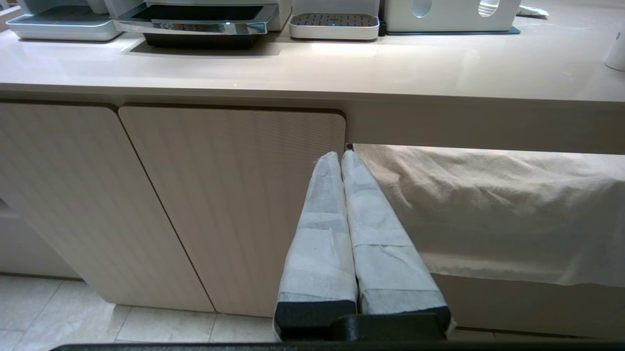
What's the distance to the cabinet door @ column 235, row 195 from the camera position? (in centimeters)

67.2cm

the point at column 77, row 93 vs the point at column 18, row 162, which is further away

the point at column 18, row 162

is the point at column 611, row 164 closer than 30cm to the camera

nope

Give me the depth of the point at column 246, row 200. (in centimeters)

68.2cm

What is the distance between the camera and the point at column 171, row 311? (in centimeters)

114.6cm

